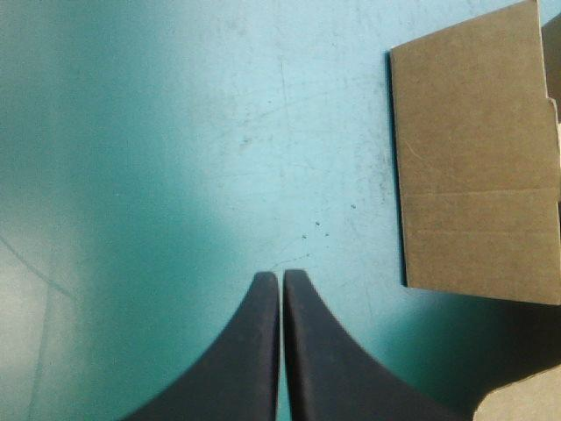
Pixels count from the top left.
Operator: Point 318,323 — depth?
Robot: 0.088 m
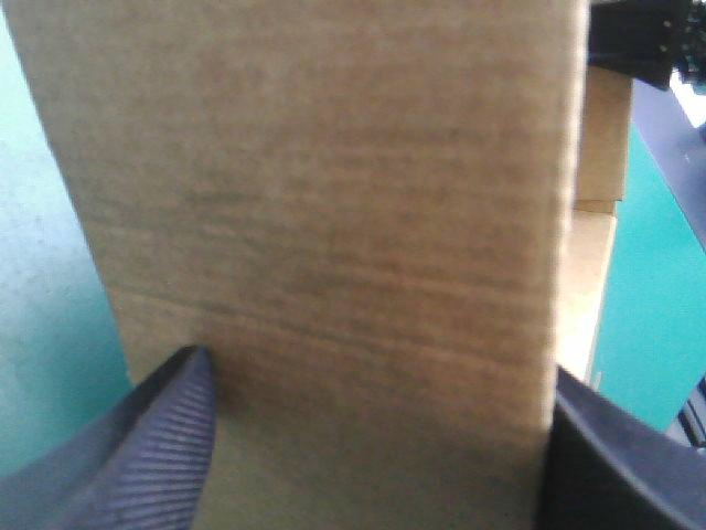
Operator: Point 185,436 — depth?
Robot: 0.100 m
